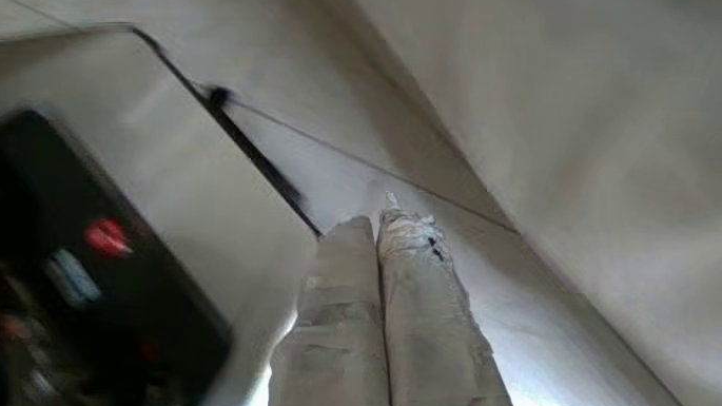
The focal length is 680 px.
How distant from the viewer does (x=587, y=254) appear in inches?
13.71

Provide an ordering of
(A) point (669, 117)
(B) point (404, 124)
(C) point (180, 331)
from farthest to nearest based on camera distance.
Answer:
(B) point (404, 124) > (C) point (180, 331) > (A) point (669, 117)

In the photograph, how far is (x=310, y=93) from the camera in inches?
30.02

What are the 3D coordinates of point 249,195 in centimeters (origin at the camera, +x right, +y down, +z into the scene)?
(-8.3, -0.5, 50.2)

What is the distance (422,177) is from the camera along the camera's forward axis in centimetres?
72.6

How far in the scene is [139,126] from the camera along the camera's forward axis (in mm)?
518

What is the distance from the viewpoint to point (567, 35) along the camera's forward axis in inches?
11.44

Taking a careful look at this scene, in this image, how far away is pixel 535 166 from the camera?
34.7 cm

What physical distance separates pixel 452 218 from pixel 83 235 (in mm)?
370

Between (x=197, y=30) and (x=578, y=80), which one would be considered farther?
(x=197, y=30)

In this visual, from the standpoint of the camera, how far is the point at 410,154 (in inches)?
28.83

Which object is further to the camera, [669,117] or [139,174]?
[139,174]

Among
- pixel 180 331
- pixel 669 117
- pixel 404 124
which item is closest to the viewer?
pixel 669 117

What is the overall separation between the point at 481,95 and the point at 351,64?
41.5 cm

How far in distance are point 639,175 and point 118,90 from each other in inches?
15.25

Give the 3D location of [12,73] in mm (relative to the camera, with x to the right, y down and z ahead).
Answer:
(-279, -103, 537)

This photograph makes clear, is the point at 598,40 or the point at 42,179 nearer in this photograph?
the point at 598,40

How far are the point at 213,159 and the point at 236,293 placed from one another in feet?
0.336

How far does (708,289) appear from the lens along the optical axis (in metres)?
0.302

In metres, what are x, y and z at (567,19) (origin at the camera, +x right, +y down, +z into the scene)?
(0.082, -0.073, 0.286)

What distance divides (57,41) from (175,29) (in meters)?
0.267

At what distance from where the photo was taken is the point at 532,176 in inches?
13.87

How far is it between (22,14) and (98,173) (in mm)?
431
